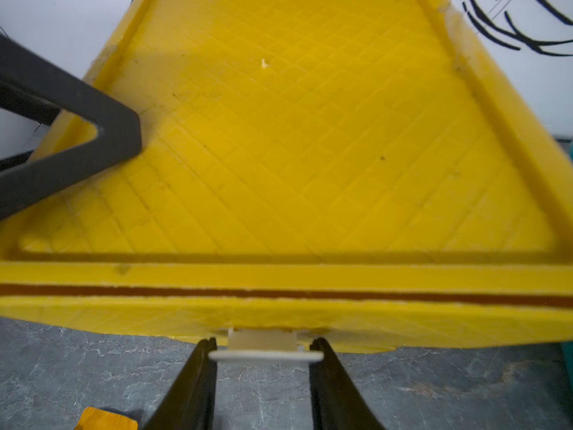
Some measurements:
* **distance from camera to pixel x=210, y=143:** 8.8 centimeters.
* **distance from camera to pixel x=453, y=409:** 23.2 centimeters.
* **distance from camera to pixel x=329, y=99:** 9.7 centimeters.
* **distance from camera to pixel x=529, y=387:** 24.1 centimeters.
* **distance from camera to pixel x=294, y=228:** 7.0 centimeters.
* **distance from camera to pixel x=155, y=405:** 22.7 centimeters.
